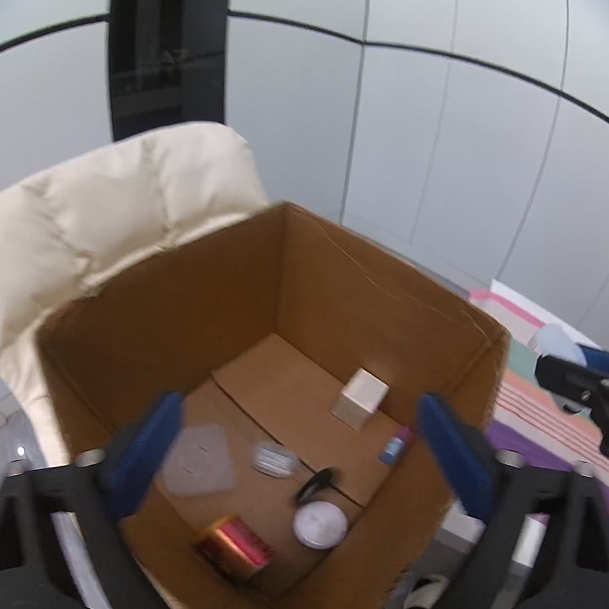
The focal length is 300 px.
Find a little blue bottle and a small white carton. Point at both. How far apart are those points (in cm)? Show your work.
Little blue bottle: at (393, 444), depth: about 33.2 cm
Small white carton: at (361, 396), depth: about 34.5 cm
Difference across the image: about 7.4 cm
Depth difference = 34.5 - 33.2 = 1.3 cm
Distance = sqrt(difference across the image^2 + depth difference^2) = sqrt(7.4^2 + 1.3^2) = 7.5 cm
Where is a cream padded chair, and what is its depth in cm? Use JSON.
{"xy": [103, 207], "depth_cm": 33.3}
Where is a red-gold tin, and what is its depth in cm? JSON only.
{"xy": [234, 545], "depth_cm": 20.9}
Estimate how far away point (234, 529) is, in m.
0.22
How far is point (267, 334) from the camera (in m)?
0.46
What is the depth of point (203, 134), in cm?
41.4
